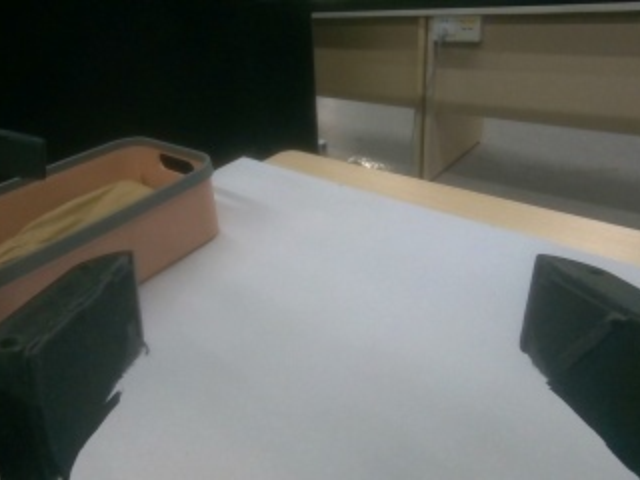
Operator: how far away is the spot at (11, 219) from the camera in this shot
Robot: 473 mm.
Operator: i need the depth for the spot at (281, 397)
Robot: 311 mm.
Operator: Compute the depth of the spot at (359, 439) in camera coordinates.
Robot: 280 mm.
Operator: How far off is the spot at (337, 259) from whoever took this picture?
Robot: 445 mm.
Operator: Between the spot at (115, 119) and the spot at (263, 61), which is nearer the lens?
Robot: The spot at (115, 119).
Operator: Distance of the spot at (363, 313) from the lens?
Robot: 378 mm.
